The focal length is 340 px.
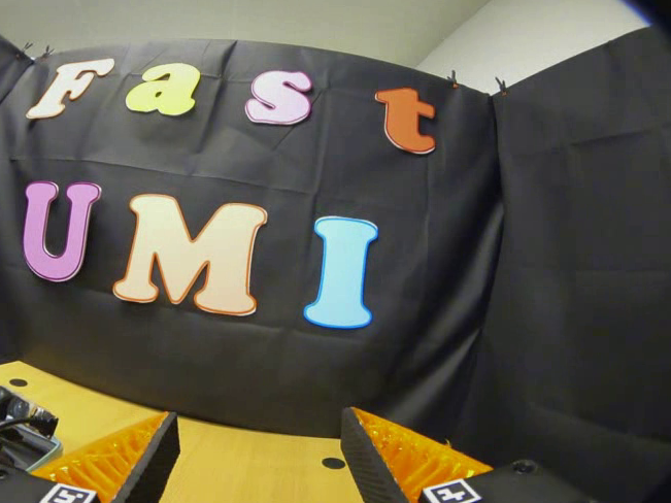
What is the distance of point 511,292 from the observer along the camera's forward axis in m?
0.837

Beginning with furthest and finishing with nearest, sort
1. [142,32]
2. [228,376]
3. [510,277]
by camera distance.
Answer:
[142,32], [510,277], [228,376]

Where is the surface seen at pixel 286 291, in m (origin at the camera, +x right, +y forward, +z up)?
(-0.122, 0.813, -0.113)

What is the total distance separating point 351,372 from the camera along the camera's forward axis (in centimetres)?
81.2

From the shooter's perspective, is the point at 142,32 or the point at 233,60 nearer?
the point at 233,60

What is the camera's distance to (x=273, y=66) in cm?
96.5

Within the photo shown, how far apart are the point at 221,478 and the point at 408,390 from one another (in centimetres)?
58.2

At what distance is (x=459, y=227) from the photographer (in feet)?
3.057

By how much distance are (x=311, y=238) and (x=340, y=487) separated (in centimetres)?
68.4

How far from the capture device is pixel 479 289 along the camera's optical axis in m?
0.917

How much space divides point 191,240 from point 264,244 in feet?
0.618

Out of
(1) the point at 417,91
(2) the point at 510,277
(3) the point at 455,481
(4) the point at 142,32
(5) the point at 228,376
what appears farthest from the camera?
(4) the point at 142,32

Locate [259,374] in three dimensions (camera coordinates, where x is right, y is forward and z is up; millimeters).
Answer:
(-181, 759, -352)

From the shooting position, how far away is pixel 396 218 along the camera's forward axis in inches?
36.09

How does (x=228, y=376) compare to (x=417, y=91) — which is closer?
(x=228, y=376)

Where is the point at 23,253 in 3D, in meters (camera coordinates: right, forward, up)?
(-0.886, 0.632, 0.013)

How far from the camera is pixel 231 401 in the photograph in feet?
2.411

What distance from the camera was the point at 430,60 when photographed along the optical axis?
2.144m

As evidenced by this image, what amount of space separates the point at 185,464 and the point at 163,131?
100.6cm

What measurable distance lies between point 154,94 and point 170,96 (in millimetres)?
63

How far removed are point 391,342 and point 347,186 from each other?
496 mm

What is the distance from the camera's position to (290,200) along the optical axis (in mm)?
867

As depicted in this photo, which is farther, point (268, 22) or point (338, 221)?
point (268, 22)
